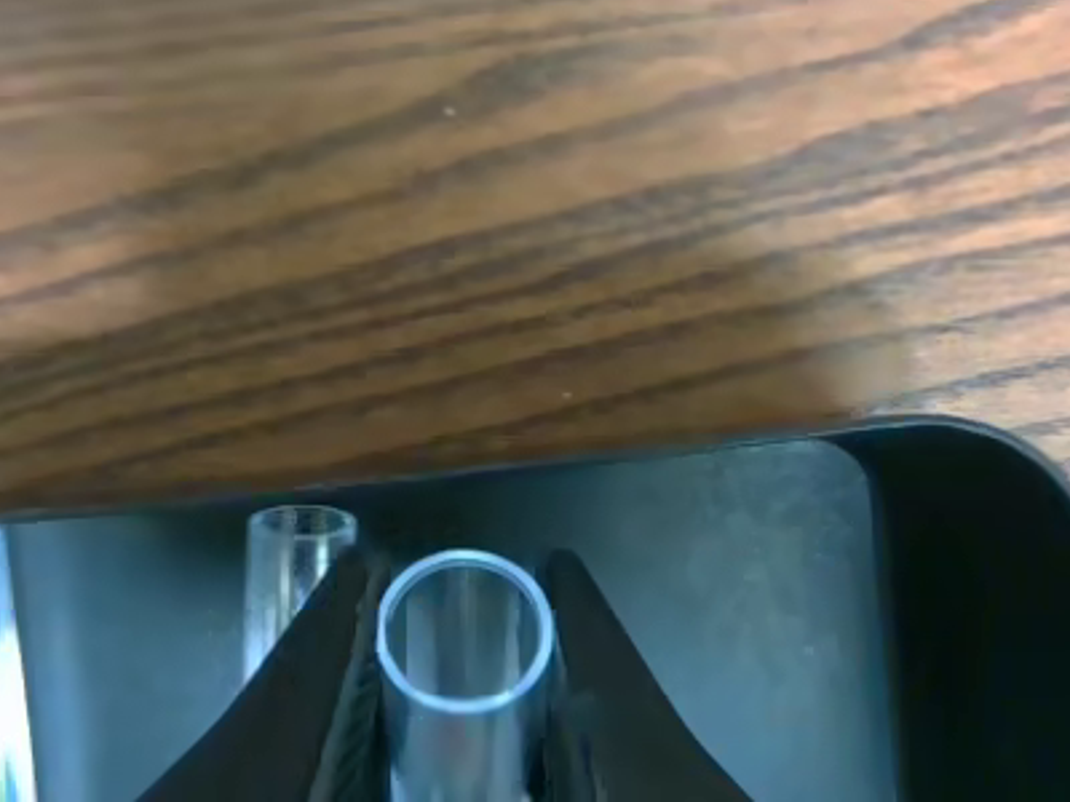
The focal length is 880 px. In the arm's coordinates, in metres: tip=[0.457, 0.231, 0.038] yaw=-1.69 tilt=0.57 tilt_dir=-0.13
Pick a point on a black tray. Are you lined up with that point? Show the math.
Black tray: at (961, 538)
Where the gripper would land: (490, 493)
Gap right in the image ~ 0.070 m
Gap up in the image ~ -0.004 m
Image right, in the arm's axes = (cos(yaw), sin(yaw)) = (cos(-1.69), sin(-1.69)) = (-0.119, -0.993)
Image up, in the arm's axes = (-sin(yaw), cos(yaw)) = (0.993, -0.119)
Move = gap right * image right + gap up * image up = 0.070 * (-0.119, -0.993) + (-0.004) * (0.993, -0.119) = (-0.012, -0.069) m
New position = tip + move = (0.457, 0.231) + (-0.012, -0.069) = (0.445, 0.162) m
Distance to move = sqrt((-0.012)**2 + (-0.069)**2) = 0.070 m
Lined up (within 0.02 m)? 0.070 >= 0.02, so no
